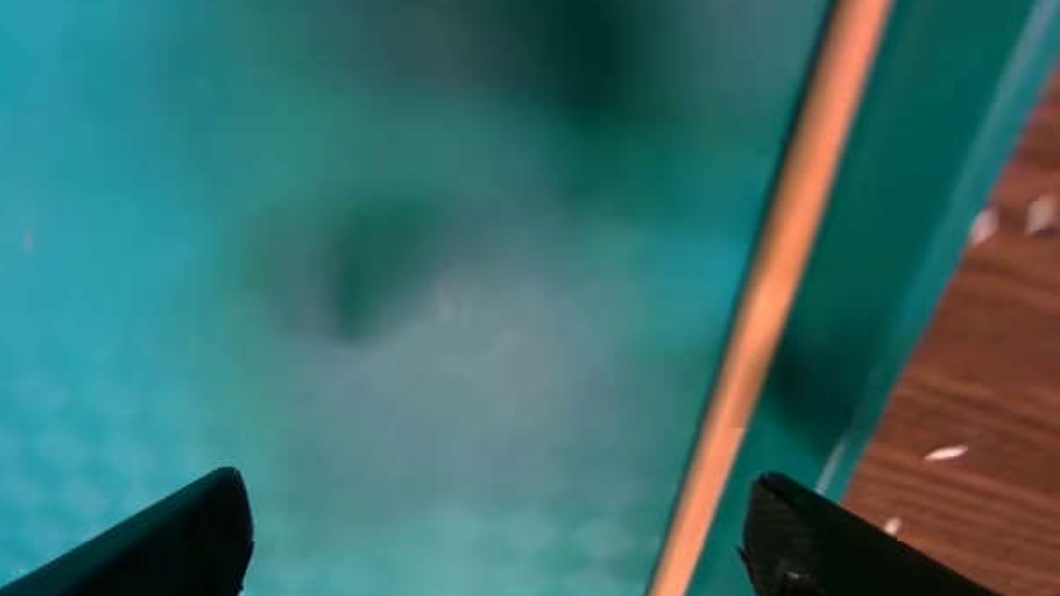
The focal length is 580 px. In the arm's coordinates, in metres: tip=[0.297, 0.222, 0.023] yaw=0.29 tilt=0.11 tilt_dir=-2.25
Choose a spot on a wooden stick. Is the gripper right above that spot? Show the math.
Wooden stick: pixel (813, 149)
Where the gripper would land: (509, 394)
Gap right in the picture ≈ 0.048 m
Gap up in the picture ≈ 0.052 m
Picture right, in the arm's axes = (cos(yaw), sin(yaw)) = (cos(0.29), sin(0.29)) = (0.958, 0.286)
Picture up, in the arm's axes = (-sin(yaw), cos(yaw)) = (-0.286, 0.958)
Move = gap right × picture right + gap up × picture up = 0.048 × (0.958, 0.286) + 0.052 × (-0.286, 0.958) = (0.031, 0.064) m
Goal = tip + move = (0.297, 0.222) + (0.031, 0.064) = (0.328, 0.286) m
Length of the move = √(0.031² + 0.064²) = 0.071 m
Lined up (within 0.02 m)? 0.071 ≥ 0.02, so no
